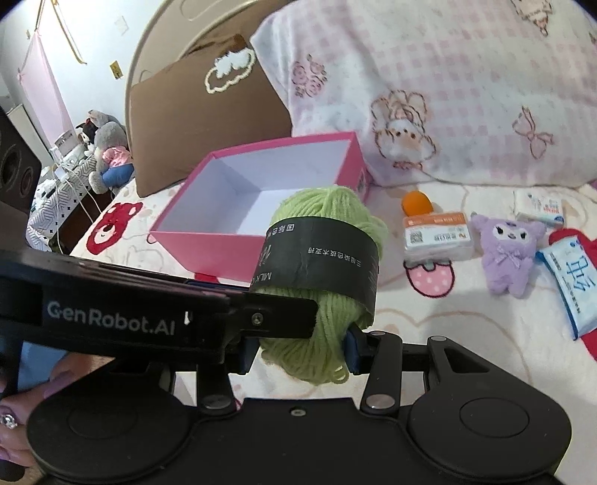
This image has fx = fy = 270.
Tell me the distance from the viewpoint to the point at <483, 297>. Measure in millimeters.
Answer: Approx. 262 millimeters
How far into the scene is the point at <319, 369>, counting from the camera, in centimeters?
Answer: Approx. 12.7 centimeters
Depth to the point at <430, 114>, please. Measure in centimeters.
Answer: Approx. 33.9 centimeters
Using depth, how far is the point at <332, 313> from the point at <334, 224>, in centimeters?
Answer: Approx. 4.4 centimeters
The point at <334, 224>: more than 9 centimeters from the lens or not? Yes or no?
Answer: Yes
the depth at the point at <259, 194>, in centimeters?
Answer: Approx. 53.4 centimeters
